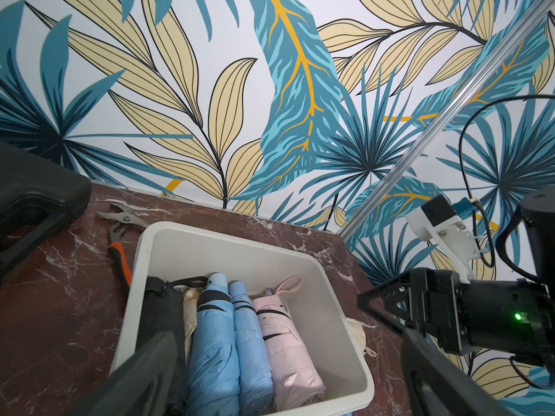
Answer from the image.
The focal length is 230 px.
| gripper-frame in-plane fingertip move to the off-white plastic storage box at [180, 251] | left by 144 millimetres and down by 106 millimetres |
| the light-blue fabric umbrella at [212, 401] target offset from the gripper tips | left by 76 millimetres, down by 192 millimetres and forward by 71 millimetres |
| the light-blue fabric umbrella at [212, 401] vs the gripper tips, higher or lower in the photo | lower |
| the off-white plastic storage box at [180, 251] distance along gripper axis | 198 millimetres |
